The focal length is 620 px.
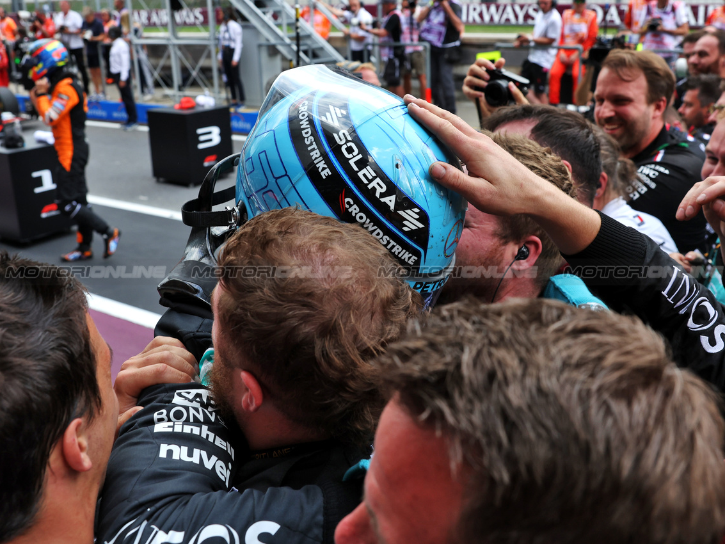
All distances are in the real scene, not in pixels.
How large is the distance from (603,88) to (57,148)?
5422 millimetres

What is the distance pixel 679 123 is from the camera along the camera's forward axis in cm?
547

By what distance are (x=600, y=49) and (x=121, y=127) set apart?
10.9 m

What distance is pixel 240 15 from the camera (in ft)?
55.1

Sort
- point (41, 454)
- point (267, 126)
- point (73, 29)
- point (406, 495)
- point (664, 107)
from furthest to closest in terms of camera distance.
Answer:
point (73, 29)
point (664, 107)
point (267, 126)
point (41, 454)
point (406, 495)

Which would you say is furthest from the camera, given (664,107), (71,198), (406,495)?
(71,198)

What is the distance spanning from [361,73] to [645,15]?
9.36m

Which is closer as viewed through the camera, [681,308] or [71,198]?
[681,308]

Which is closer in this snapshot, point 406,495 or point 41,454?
point 406,495

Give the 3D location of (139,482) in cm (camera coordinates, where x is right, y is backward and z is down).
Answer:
(-42, -118, 40)

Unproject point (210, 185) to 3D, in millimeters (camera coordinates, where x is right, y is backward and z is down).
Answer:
(-444, -1811, -253)

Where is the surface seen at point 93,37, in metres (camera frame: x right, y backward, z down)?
(-7.24, -16.74, -6.32)

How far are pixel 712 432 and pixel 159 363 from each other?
120 centimetres

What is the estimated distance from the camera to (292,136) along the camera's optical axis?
1482 millimetres

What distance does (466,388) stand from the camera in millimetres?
679

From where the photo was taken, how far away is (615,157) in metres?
3.29

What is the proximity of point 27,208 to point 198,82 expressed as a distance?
10.1m

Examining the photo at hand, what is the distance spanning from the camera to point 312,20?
16.5 m

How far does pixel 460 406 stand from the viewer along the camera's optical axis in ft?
2.20

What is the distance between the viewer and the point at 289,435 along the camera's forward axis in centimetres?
129

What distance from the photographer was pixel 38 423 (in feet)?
3.43

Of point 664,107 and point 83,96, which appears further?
point 83,96

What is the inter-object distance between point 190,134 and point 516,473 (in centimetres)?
939
